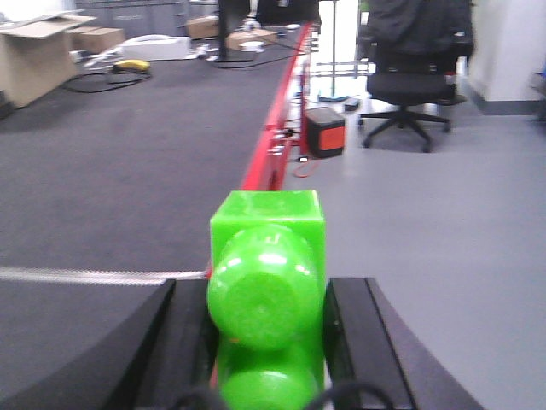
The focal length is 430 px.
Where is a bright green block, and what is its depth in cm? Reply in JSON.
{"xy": [266, 288], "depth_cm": 9.8}
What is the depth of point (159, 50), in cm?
211.6
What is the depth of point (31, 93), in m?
1.621
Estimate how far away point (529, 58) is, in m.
2.922
